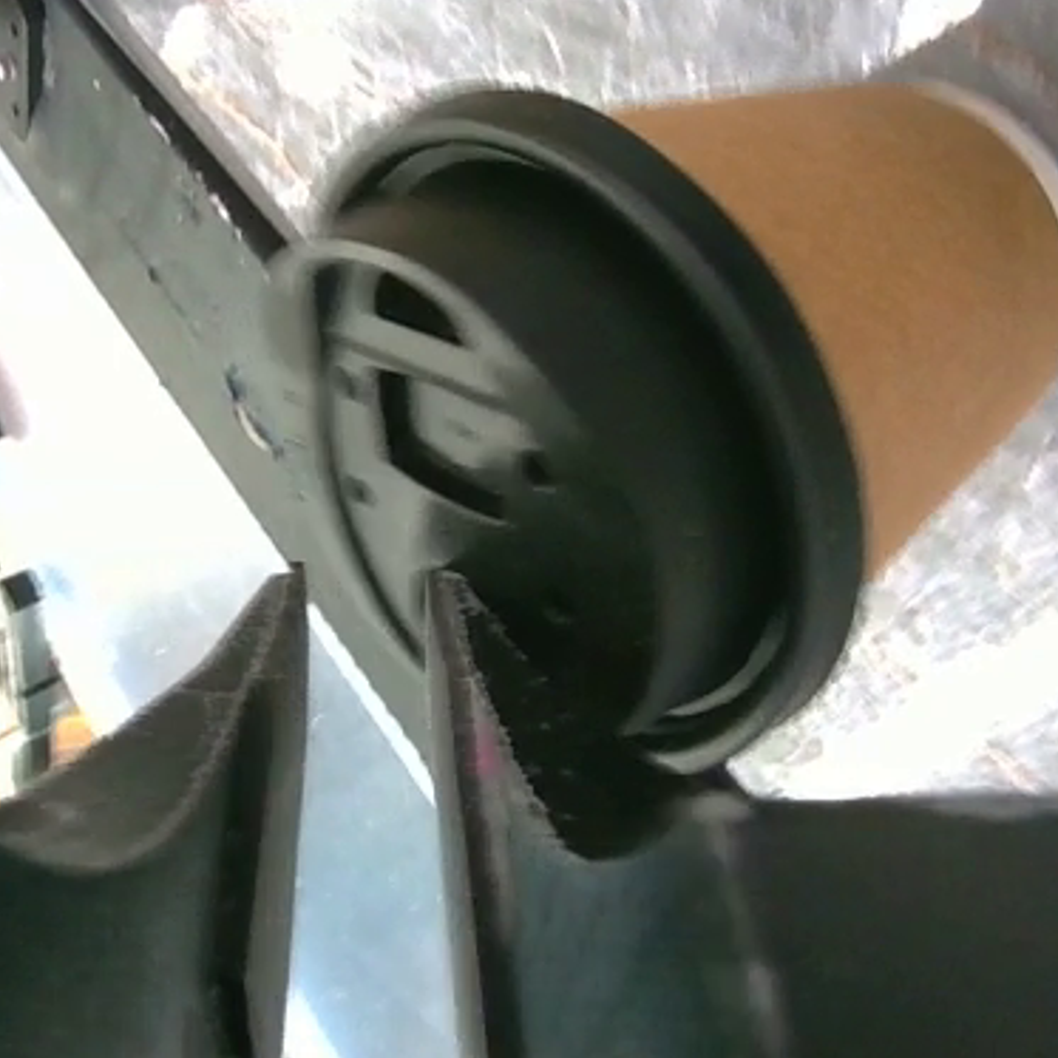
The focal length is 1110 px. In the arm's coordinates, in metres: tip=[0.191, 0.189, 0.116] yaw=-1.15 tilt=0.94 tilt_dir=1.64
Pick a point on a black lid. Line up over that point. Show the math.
Black lid: pixel (565, 387)
Spot straight below the gripper: (404, 583)
Gap right in the picture ≈ 0.028 m
Gap up in the picture ≈ 0.046 m
Picture right, in the arm's axes = (cos(yaw), sin(yaw)) = (cos(-1.15), sin(-1.15)) = (0.408, -0.913)
Picture up, in the arm's axes = (-sin(yaw), cos(yaw)) = (0.913, 0.408)
Move = gap right × picture right + gap up × picture up = 0.028 × (0.408, -0.913) + 0.046 × (0.913, 0.408) = (0.053, -0.007) m
Goal = tip + move = (0.191, 0.189) + (0.053, -0.007) = (0.244, 0.182) m
Length of the move = √(0.053² + (-0.007)²) = 0.053 m
Lined up to begin with (within 0.02 m)? 0.053 ≥ 0.02, so no
